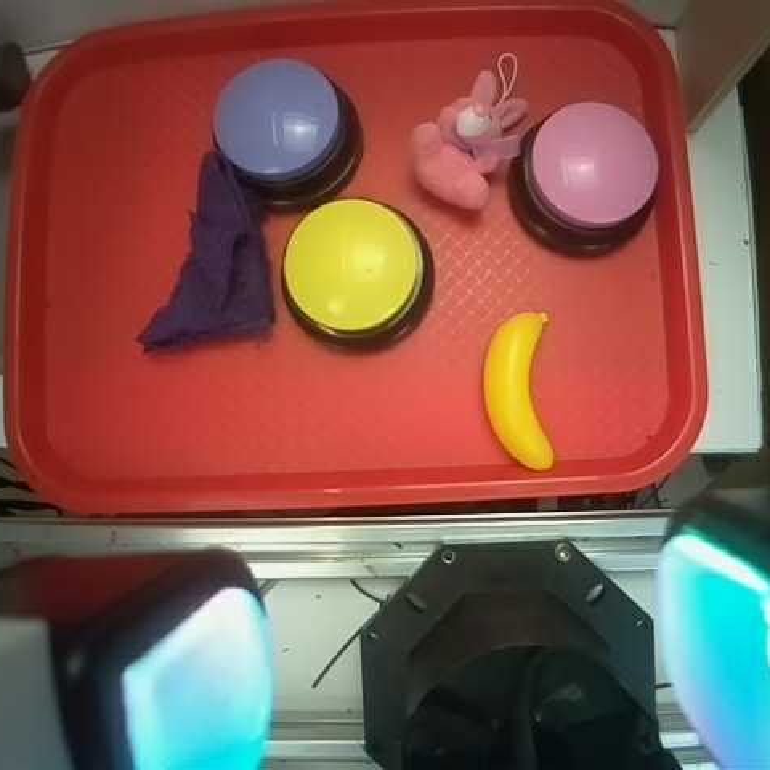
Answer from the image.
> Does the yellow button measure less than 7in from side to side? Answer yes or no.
yes
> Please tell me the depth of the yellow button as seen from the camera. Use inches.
11in
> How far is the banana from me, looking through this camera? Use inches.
11in
